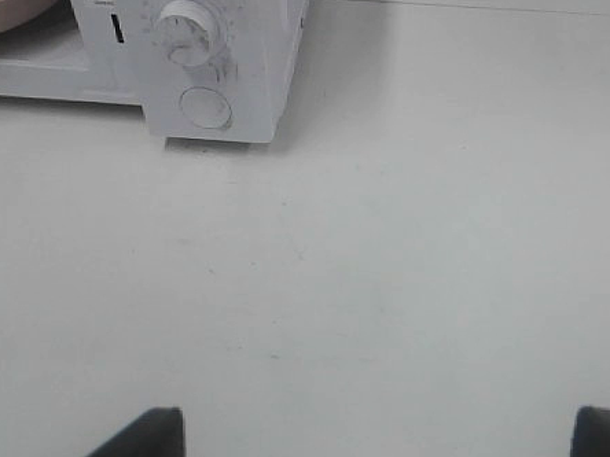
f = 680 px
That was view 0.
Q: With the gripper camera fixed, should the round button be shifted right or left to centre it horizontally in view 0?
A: Right
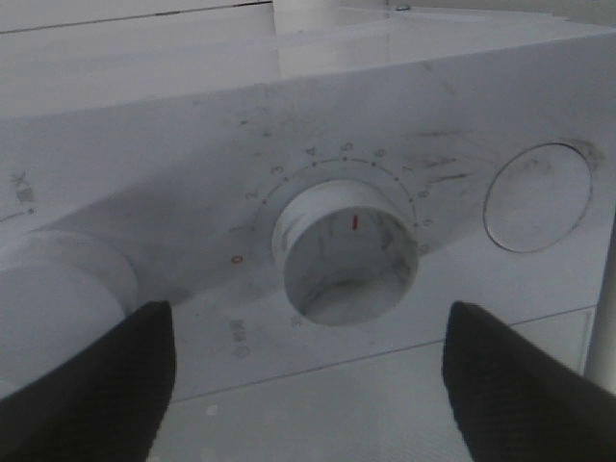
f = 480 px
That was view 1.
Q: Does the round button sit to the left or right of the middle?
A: Right
